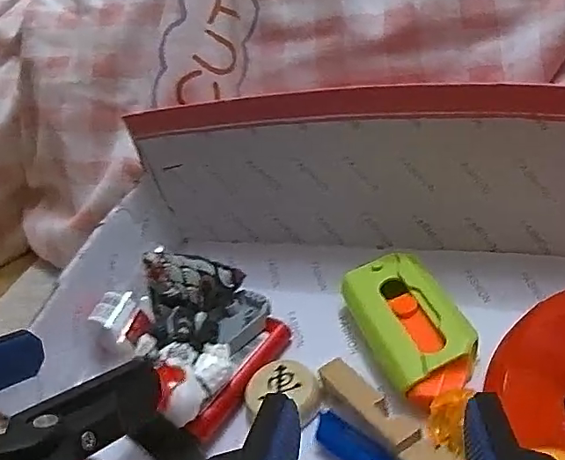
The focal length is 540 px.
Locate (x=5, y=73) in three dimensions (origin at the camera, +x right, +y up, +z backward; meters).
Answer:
(-0.215, 0.119, -0.363)

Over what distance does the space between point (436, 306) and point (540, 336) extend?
4.5cm

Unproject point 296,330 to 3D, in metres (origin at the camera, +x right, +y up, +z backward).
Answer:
(0.006, -0.047, -0.250)

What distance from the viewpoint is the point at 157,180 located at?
0.311 meters

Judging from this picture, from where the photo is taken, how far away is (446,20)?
0.760ft

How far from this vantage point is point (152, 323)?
0.871 feet

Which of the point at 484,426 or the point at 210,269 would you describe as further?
the point at 210,269

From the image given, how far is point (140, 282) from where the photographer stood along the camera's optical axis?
12.05 inches

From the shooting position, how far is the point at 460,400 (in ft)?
0.554

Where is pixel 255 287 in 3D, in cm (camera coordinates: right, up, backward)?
(-1.4, -3.0, -28.2)

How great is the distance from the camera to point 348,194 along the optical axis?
0.266 meters

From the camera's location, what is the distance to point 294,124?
0.817 feet

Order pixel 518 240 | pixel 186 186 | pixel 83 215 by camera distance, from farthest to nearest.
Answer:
1. pixel 83 215
2. pixel 186 186
3. pixel 518 240

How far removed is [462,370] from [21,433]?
15.3 centimetres

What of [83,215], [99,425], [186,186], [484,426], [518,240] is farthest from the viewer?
[83,215]

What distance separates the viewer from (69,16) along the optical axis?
32.9cm

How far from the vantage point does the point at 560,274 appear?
0.225 m

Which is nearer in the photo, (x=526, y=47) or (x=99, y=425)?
(x=99, y=425)

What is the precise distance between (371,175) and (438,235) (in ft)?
0.150

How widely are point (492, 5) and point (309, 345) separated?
17.9 centimetres

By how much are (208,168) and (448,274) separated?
13.7cm

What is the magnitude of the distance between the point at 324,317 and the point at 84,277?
126 mm

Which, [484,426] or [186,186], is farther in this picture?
[186,186]
